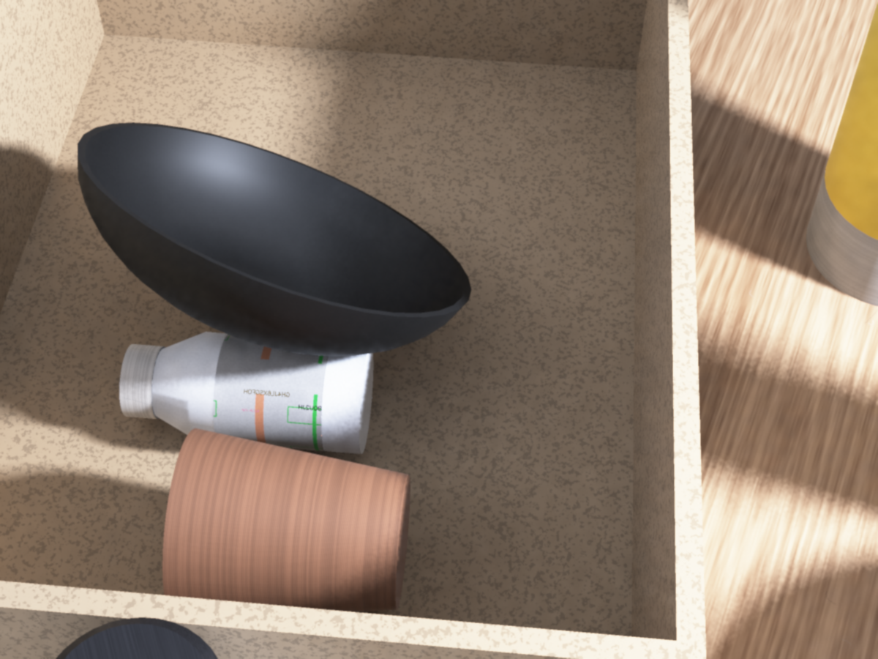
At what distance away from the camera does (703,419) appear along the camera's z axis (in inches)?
23.57

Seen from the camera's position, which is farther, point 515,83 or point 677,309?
point 515,83

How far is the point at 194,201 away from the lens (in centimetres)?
61.0

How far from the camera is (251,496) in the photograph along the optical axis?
1.614 ft

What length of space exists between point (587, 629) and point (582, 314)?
155 mm

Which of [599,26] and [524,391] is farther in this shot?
[599,26]

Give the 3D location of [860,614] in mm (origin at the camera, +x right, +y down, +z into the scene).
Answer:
(163, 110, 542)

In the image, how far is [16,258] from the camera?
643mm

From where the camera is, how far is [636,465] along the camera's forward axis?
564mm

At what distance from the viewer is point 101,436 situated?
588 mm

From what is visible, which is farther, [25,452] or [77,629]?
[25,452]

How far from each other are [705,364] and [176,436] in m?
0.231

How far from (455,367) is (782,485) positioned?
14.7 cm

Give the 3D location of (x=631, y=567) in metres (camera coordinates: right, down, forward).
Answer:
(0.076, 0.094, 0.551)

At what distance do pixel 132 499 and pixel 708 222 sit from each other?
0.298 m

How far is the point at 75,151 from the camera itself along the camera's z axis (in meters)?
0.693

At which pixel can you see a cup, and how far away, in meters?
(283, 527), 0.490 meters

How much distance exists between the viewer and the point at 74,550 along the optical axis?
0.553 meters
